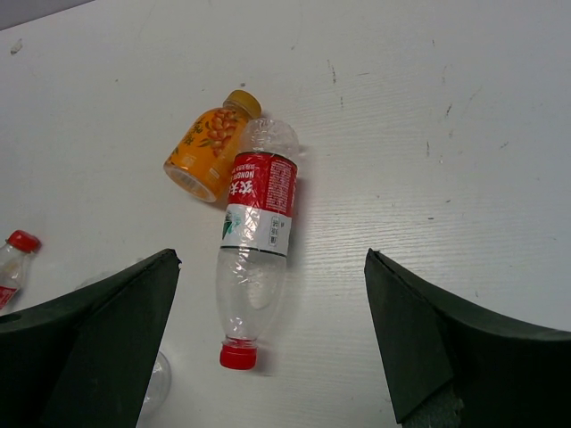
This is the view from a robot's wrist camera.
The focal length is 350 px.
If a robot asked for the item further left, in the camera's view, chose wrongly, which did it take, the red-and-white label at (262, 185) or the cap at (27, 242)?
the red-and-white label
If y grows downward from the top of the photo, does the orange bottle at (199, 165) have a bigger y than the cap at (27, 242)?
no
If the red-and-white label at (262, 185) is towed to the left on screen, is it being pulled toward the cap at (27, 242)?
yes
